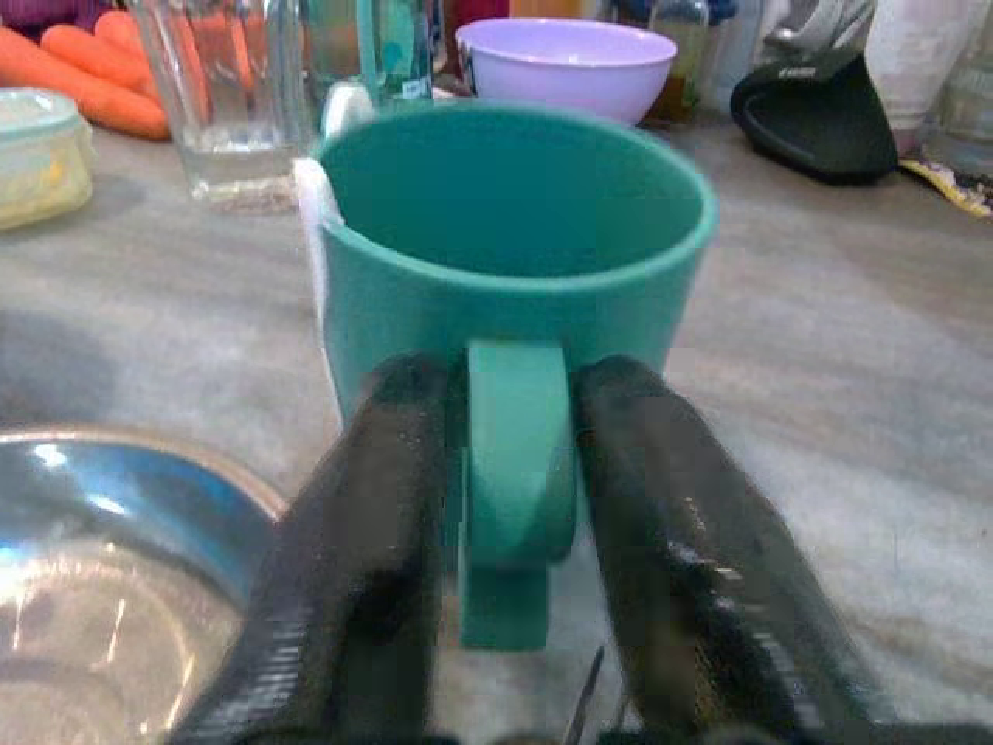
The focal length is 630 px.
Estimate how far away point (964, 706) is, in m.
0.135
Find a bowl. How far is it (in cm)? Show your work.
Pixel: (608, 86)
Endpoints: (460, 46), (665, 81)
Size in pixels = √((665 − 460)² + (81 − 46)²) = 208 px
Physical size ≈ 12.3 cm
Distance = focal length × physical size / size in pixels = 630 × 12.3 / 208 = 37.3 cm
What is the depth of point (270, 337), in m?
0.235
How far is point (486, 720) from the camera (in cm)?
12.7
